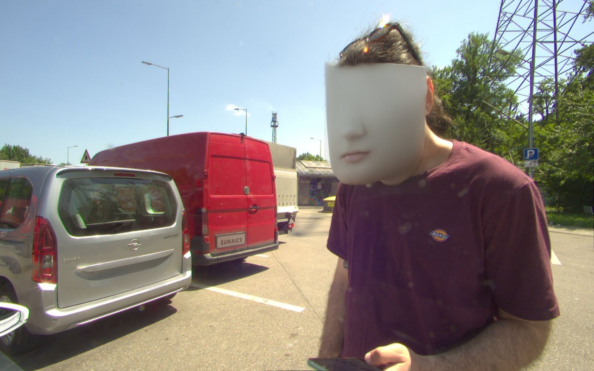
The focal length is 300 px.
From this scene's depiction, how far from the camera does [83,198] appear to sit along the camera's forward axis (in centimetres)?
320

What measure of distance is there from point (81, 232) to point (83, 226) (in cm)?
16

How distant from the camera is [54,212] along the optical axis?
2.76 meters

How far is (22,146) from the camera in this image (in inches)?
2692

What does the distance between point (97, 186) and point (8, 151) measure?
88305 millimetres

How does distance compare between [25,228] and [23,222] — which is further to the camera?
[23,222]

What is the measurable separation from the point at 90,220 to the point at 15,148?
87.5 m

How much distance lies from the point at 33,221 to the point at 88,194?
1.98ft

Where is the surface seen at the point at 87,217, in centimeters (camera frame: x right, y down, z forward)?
(-218, 26, 315)

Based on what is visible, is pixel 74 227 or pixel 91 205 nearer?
pixel 74 227

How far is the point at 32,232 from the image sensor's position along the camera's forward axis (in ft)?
8.51

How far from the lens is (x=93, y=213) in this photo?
3027 mm

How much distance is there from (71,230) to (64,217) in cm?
17

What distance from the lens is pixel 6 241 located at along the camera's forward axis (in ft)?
9.41

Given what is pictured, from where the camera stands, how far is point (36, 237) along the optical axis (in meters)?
2.67

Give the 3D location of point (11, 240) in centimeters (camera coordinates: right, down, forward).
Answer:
(-265, 44, 282)

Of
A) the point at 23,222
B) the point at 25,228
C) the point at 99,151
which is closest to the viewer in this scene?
the point at 25,228

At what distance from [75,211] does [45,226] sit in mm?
328

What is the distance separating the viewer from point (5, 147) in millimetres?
65021

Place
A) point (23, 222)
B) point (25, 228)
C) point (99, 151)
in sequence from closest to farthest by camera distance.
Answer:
point (25, 228)
point (23, 222)
point (99, 151)

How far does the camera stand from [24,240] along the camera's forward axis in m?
2.65

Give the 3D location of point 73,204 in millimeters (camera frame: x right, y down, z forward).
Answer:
(-2239, 125, 3039)

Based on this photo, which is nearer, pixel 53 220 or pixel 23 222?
pixel 53 220
